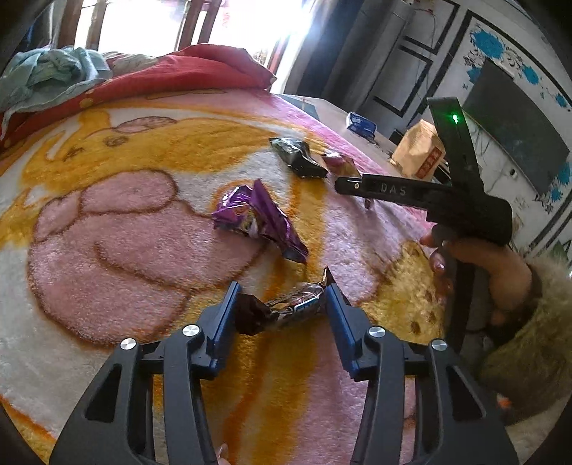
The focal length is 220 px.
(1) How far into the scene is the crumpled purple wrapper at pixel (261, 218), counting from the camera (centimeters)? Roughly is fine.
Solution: 13 centimeters
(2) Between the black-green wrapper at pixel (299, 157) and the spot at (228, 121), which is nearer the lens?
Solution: the black-green wrapper at pixel (299, 157)
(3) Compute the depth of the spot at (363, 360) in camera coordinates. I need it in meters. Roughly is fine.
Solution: 0.07 meters
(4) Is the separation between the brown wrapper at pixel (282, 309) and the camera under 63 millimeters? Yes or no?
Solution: no
